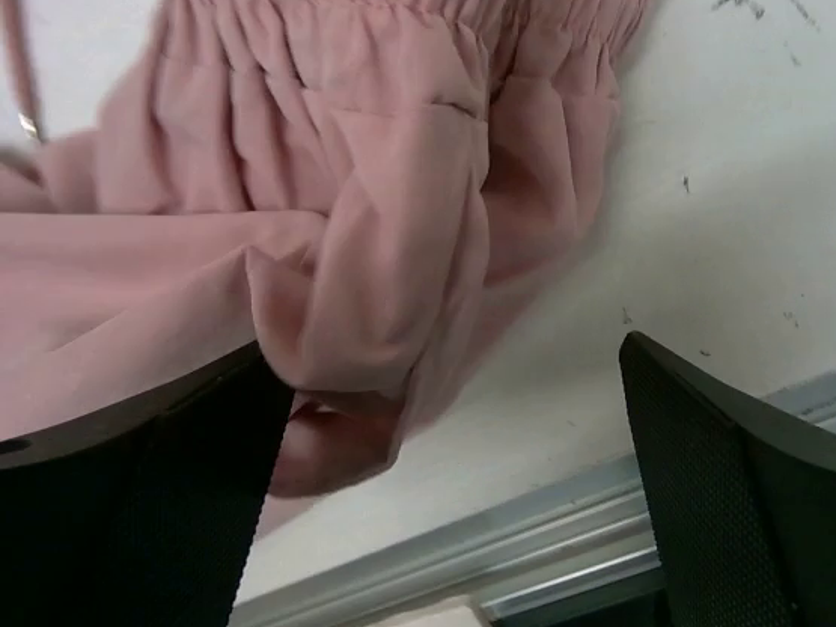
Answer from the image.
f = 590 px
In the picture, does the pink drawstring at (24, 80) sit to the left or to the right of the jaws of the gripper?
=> left
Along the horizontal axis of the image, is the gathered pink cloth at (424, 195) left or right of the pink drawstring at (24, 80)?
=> right
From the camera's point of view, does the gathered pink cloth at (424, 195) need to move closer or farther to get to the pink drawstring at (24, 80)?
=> farther
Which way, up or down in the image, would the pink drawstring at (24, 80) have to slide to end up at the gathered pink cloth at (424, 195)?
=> down
